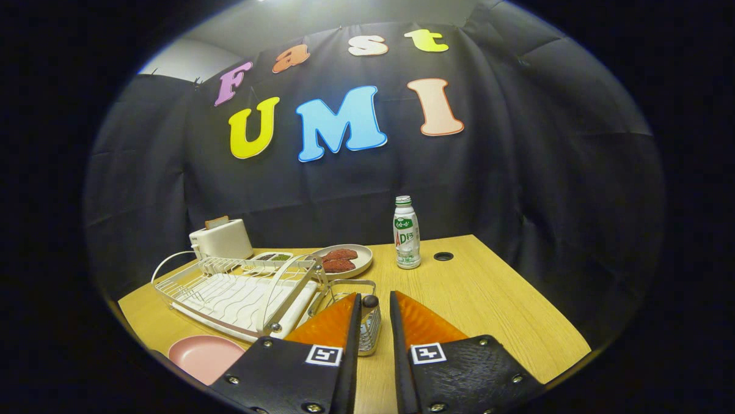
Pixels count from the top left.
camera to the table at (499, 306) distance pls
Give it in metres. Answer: Looks like 0.242 metres.
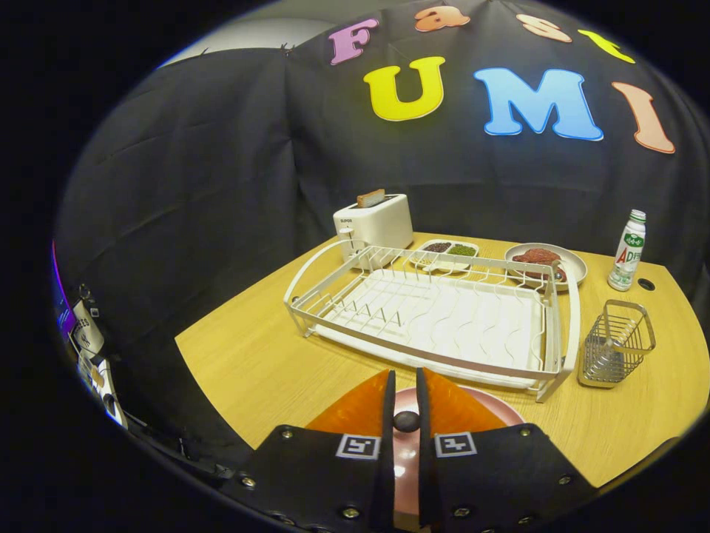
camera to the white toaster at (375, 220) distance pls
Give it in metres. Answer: Looks like 0.538 metres.
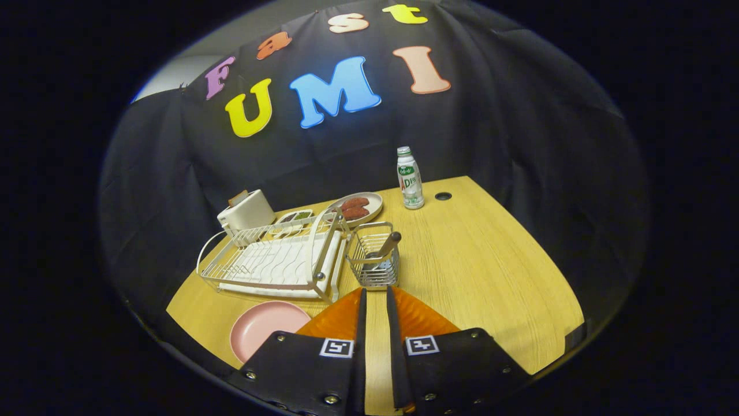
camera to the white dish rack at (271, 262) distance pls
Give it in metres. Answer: Looks like 0.441 metres.
